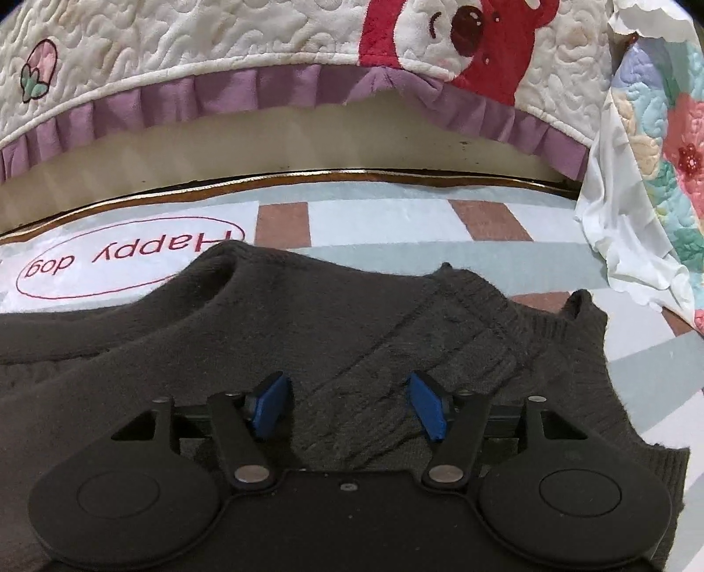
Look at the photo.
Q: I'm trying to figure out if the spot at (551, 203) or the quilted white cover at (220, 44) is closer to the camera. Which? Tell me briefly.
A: The closer one is the quilted white cover at (220, 44).
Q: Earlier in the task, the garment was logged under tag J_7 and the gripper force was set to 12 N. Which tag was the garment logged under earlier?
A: The garment was logged under tag J_7.
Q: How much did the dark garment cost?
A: The photo doesn't show what the garment cost, so I can't tell.
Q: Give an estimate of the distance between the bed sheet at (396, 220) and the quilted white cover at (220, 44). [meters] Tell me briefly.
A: 0.230 m
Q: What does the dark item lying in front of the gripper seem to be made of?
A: It seems to be made of a soft knitted fabric.
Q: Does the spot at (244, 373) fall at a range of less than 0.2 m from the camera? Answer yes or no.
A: Yes
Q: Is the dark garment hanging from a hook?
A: No, it's lying flat.
